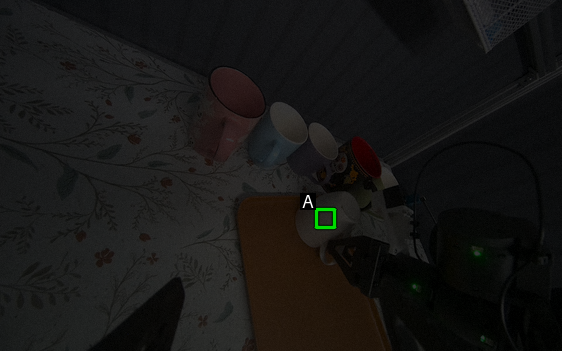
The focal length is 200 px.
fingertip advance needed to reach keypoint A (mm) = 202
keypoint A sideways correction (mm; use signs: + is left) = -77
